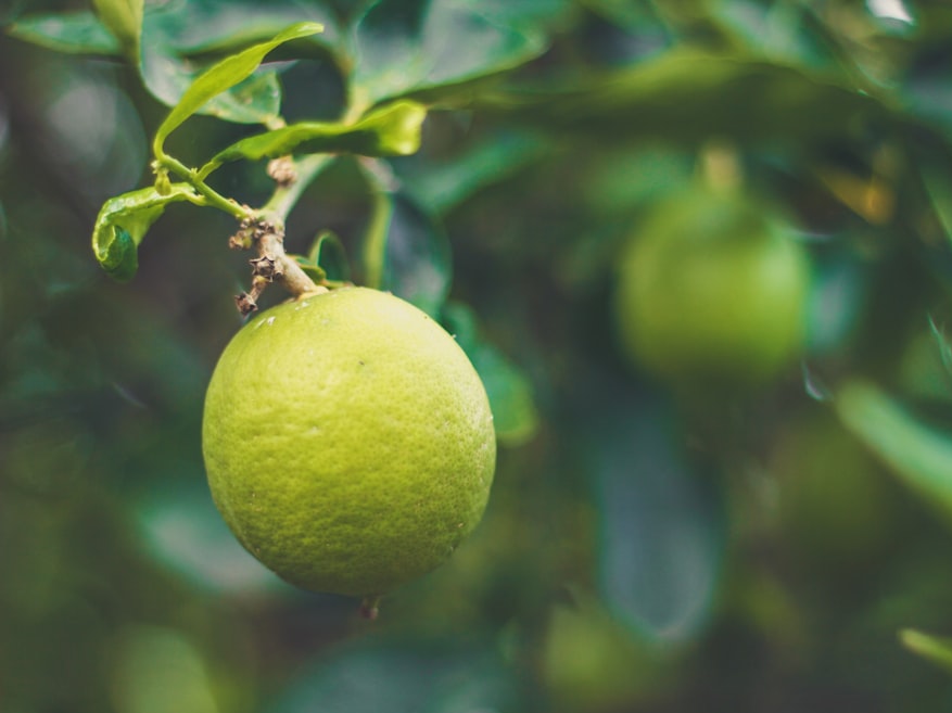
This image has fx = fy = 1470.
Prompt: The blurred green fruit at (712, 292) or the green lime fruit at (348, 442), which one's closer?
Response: The green lime fruit is nearer the lens.

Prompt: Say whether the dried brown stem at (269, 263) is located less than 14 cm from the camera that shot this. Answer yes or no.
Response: no

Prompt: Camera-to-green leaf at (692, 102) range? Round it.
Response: Depth: 39 cm.

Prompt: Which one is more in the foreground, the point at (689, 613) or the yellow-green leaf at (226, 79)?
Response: The yellow-green leaf at (226, 79) is in front.

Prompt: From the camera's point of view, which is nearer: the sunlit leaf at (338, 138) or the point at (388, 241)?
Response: Pretty sure it's the sunlit leaf at (338, 138).

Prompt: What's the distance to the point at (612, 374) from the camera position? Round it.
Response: The point at (612, 374) sits about 50 cm away.

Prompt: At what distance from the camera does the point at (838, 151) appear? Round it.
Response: Around 46 cm.

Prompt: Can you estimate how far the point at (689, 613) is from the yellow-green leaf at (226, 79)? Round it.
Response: I get 25 cm.

